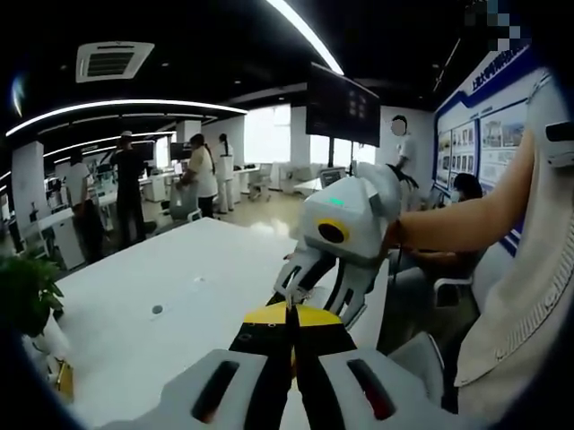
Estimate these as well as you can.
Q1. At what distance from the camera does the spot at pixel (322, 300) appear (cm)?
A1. 54.6 centimetres.

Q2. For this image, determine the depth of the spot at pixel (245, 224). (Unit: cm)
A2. 325.4 centimetres.

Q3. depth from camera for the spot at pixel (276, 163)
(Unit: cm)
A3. 514.0 centimetres.

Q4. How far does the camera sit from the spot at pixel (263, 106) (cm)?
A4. 502.2 centimetres.

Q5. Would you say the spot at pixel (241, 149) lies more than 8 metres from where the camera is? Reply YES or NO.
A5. NO.

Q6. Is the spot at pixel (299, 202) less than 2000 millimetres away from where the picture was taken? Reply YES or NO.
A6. NO.

